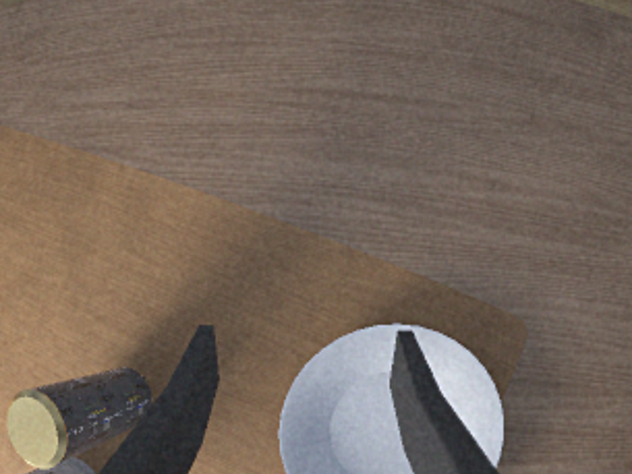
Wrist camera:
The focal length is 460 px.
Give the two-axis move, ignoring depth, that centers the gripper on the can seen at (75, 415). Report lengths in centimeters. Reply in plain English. 14.9 centimeters to the left and 11.5 centimeters down to line up with the can seen at (75, 415).
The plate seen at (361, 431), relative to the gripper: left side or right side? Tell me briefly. It's right for the plate seen at (361, 431).
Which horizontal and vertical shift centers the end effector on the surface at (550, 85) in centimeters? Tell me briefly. I'd say 21.4 centimeters to the right and 8.2 centimeters up.
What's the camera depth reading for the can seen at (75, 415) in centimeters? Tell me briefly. Approximately 25.9 centimeters.
